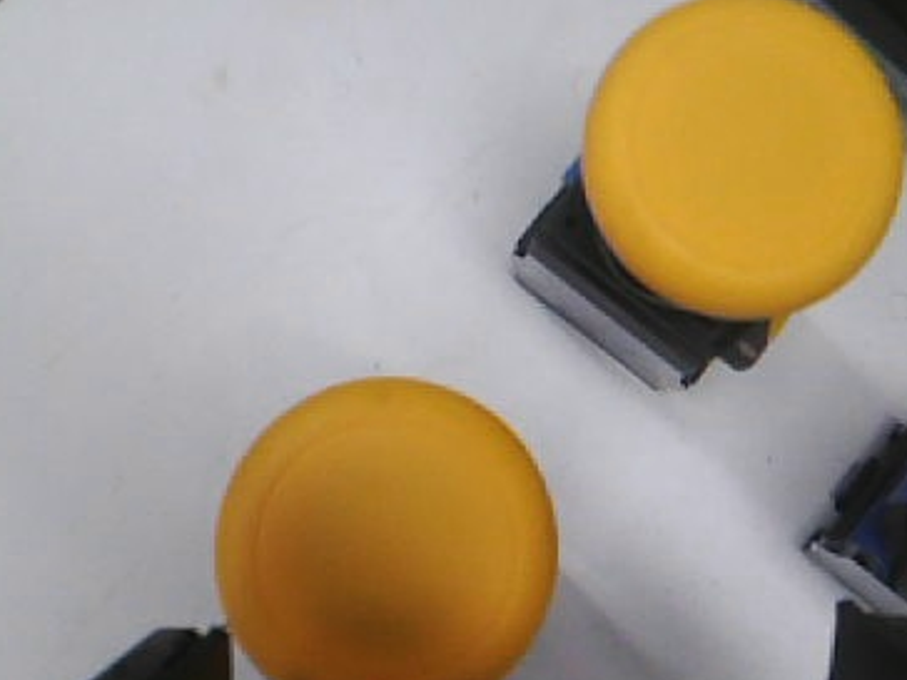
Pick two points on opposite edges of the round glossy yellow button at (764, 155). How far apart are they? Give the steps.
Physical span ≈ 3.8 cm
Opposite edges: (584, 155), (903, 155)
Span in the image = 903 − 584 = 319 px
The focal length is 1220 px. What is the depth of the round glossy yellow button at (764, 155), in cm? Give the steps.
Depth = focal length × physical span ÷ span in the image = 1220 × 3.8 ÷ 319 = 14.5 cm
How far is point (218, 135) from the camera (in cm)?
21.2
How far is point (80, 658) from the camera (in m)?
0.20
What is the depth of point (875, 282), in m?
0.22
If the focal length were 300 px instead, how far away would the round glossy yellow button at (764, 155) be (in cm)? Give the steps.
Depth = focal length × physical span ÷ span in the image = 300 × 3.8 ÷ 319 = 3.6 cm
